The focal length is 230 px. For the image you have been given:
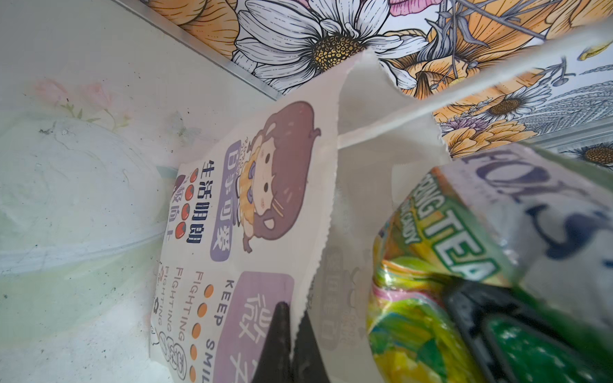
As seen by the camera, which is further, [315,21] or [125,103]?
[315,21]

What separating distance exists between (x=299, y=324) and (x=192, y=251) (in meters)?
0.142

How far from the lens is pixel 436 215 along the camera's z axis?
88 millimetres

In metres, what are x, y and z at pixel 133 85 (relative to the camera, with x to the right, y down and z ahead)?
(-0.217, -0.125, 0.272)

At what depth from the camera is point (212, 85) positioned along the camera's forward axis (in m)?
0.354

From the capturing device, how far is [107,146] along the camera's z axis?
24.2 cm

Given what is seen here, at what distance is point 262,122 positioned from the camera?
14.9 centimetres

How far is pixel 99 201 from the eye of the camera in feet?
0.754

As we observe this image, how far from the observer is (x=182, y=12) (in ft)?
1.080

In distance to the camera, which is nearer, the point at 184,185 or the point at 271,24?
the point at 184,185

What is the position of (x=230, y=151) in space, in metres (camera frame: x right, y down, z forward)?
(-0.060, -0.030, 0.177)

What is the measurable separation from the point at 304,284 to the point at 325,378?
0.101 ft

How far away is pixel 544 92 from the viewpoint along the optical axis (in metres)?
0.495

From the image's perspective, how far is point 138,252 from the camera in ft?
0.809

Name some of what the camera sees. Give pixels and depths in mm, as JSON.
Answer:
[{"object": "white upright paper bag", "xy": [254, 199], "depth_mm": 129}]

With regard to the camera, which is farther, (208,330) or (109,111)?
(109,111)

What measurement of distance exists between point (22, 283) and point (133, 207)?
9.9cm
